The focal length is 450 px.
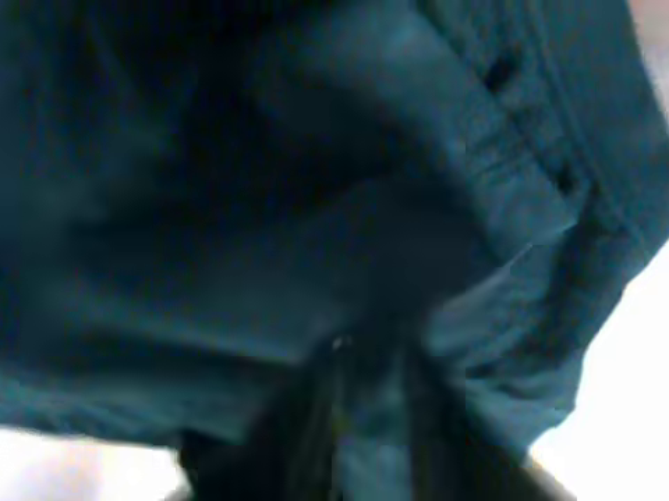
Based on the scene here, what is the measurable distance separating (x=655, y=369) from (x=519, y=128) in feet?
0.343

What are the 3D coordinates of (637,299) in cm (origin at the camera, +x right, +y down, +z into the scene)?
(9.9, 1.6, 13.9)

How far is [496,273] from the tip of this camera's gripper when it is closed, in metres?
0.066

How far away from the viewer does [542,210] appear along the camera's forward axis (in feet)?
0.416

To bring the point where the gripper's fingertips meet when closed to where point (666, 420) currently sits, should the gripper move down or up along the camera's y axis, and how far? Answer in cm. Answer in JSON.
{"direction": "down", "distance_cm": 3.1}

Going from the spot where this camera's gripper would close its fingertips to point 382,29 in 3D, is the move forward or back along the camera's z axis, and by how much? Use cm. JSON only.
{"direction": "forward", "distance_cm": 1.8}

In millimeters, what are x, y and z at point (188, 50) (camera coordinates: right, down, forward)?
(-41, -57, 131)

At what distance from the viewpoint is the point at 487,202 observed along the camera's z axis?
0.424ft

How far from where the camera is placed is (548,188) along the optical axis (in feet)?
0.408

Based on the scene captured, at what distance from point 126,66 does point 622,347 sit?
0.185 metres

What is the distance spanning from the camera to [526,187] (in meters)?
0.125

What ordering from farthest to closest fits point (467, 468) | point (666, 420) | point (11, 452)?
point (11, 452)
point (666, 420)
point (467, 468)

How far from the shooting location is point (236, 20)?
12.4 cm

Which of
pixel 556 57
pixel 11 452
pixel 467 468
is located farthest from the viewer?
pixel 11 452

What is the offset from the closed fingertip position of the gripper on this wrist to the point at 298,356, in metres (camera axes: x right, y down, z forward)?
(-0.021, 0.005, 0.076)

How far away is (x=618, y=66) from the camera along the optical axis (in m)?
0.107

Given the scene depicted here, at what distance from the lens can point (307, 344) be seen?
16.7 centimetres

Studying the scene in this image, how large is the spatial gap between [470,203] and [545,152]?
0.082 feet

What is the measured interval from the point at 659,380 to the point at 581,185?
8.7 centimetres

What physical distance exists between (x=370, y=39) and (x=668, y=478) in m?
0.209

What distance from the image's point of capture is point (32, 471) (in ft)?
1.124

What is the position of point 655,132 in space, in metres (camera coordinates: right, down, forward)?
(0.085, -0.031, 0.112)

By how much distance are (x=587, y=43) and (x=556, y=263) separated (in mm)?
62

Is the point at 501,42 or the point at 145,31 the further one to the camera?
the point at 145,31

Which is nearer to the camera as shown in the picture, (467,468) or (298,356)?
(467,468)

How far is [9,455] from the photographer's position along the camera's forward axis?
0.337 meters

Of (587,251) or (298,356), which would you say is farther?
(298,356)
